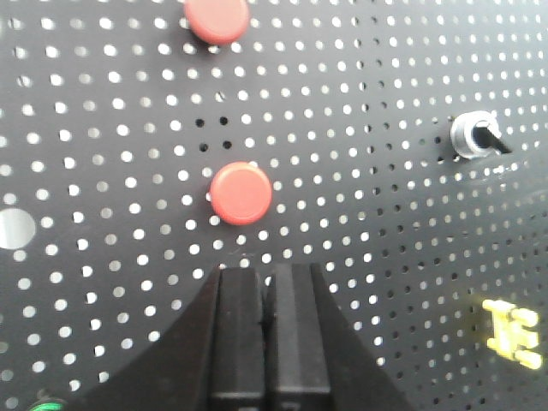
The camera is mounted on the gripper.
[request] To pick up the red button at column 241, row 190, how wide is it across?
Options: 22 millimetres | 38 millimetres | 66 millimetres
[reply] 38 millimetres
